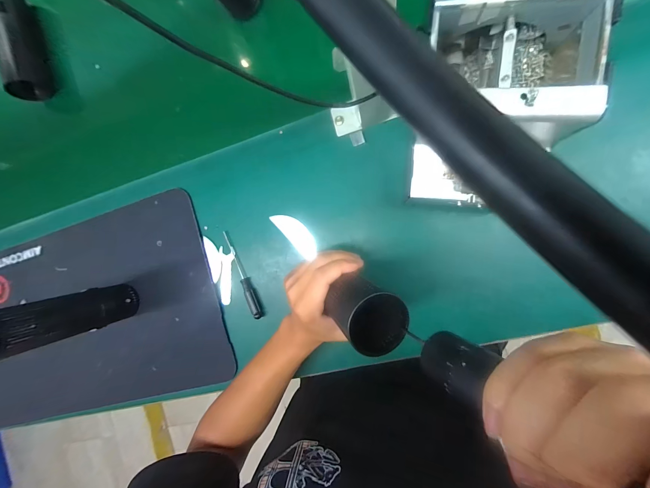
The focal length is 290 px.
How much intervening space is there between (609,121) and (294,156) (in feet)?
1.27

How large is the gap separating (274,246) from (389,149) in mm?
203

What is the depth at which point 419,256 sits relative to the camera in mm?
379

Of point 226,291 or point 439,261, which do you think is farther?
point 226,291

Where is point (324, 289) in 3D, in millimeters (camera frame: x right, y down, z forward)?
(-1, 43, 274)

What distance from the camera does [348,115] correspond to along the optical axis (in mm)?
377

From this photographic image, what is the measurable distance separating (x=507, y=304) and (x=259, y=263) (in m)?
0.32

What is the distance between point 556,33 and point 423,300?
293 mm

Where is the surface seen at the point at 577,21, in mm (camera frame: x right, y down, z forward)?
(201, -177, 228)

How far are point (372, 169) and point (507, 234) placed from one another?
0.18 metres

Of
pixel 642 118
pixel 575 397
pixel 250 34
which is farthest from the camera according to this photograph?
pixel 250 34

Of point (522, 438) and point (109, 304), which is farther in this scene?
point (109, 304)

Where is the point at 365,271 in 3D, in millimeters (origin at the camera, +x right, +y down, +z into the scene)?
(54, 37, 389)

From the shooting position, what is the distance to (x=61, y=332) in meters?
0.34

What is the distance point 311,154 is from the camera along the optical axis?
1.313ft

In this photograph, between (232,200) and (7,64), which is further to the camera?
(7,64)

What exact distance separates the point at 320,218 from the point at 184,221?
0.20 meters

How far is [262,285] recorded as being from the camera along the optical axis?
1.344ft

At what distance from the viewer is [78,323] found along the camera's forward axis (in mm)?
353

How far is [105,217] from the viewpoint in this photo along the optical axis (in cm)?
55.0

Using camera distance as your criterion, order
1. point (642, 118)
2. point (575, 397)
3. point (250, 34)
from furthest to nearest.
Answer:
point (250, 34)
point (642, 118)
point (575, 397)

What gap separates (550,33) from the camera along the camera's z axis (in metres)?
0.24

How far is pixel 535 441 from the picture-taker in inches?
4.33
